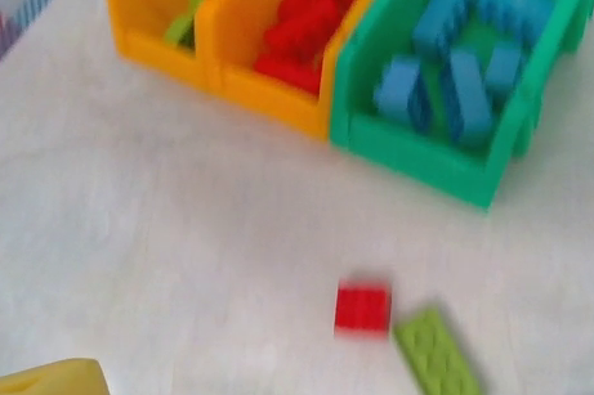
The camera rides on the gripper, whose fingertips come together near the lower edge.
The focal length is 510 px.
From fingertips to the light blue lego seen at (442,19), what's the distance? The gap is 32.0 cm.
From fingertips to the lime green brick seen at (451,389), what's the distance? The gap is 22.4 cm.
